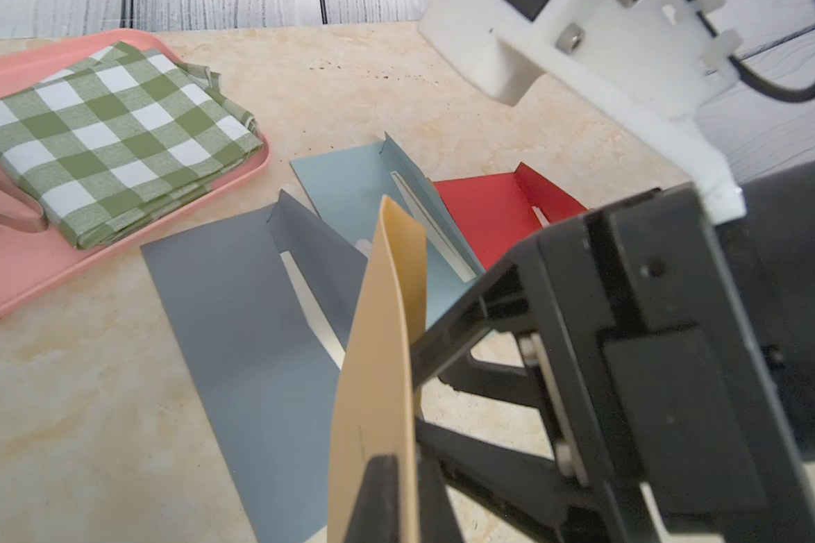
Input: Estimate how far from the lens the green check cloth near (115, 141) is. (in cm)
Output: 37.0 cm.
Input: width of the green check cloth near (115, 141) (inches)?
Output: 6.9 in.
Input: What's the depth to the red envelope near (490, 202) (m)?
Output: 0.476 m.
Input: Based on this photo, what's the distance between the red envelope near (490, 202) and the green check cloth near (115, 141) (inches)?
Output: 13.5 in.
